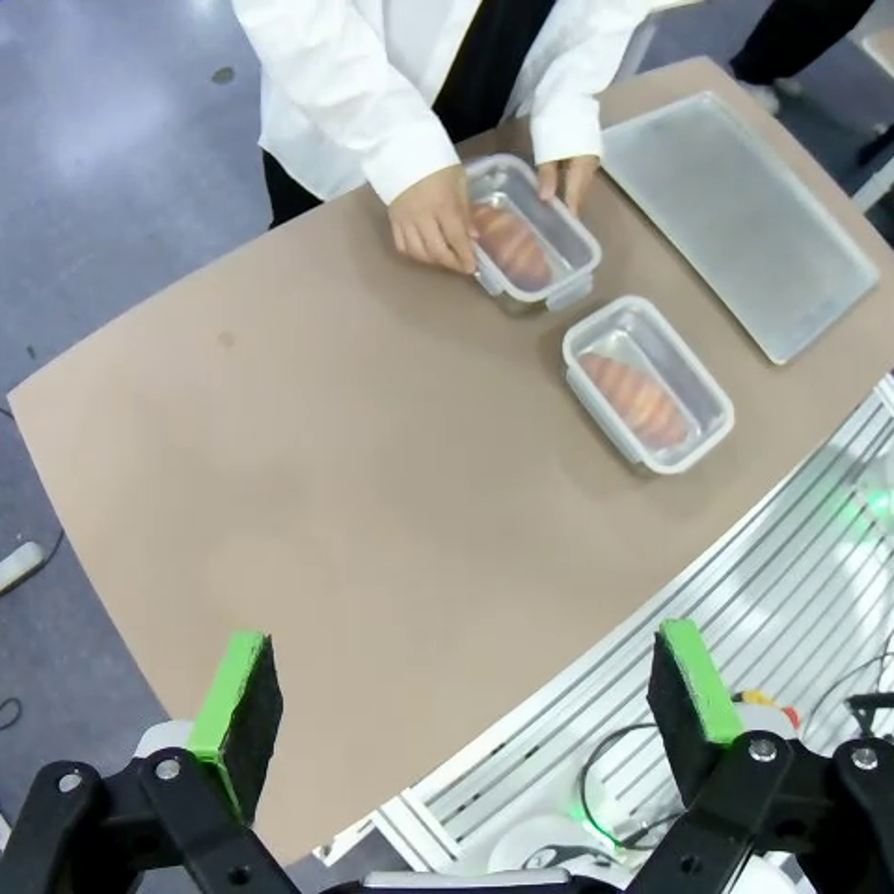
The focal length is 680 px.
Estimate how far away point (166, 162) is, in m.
1.74
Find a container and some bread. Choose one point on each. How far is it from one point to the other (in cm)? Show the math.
Container: at (634, 373), depth ≈ 74.6 cm
Bread: at (649, 410), depth ≈ 72.0 cm
Gap in the image plane ≈ 4.5 cm
Depth gap = 74.6 - 72.0 = 2.6 cm
Total distance = sqrt(gap in the image plane^2 + depth gap^2) = sqrt(4.5^2 + 2.6^2) = 5.2 cm
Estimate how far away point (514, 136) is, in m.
0.85
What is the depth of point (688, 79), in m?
0.96
